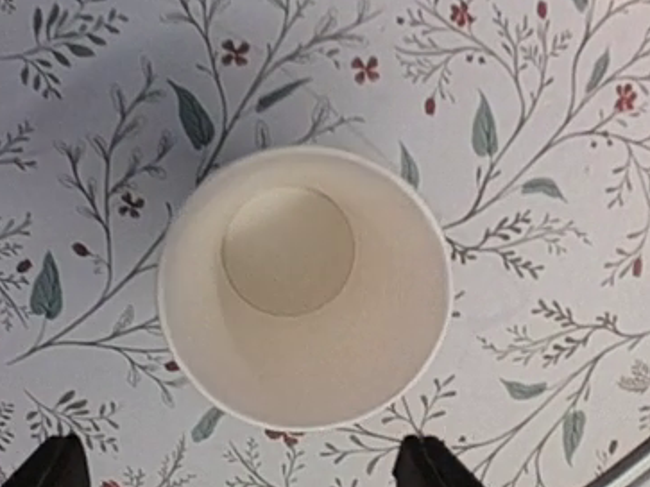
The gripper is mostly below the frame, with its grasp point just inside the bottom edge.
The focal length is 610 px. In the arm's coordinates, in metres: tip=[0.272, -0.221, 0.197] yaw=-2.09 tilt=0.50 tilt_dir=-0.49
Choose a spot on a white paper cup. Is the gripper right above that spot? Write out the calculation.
White paper cup: pixel (307, 274)
Spot straight below the gripper: (249, 290)
Error right in the image ≈ 0.027 m
Error up in the image ≈ 0.007 m
Image right, in the arm's axes = (cos(yaw), sin(yaw)) = (cos(-2.09), sin(-2.09)) = (-0.496, -0.868)
Image up, in the arm's axes = (-sin(yaw), cos(yaw)) = (0.868, -0.496)
Move = error right × image right + error up × image up = 0.027 × (-0.496, -0.868) + 0.007 × (0.868, -0.496) = (-0.007, -0.027) m
Target = tip + move = (0.272, -0.221) + (-0.007, -0.027) = (0.265, -0.248) m
Distance to move = √((-0.007)² + (-0.027)²) = 0.028 m
Lined up (within 0.02 m)? 0.028 ≥ 0.02, so no
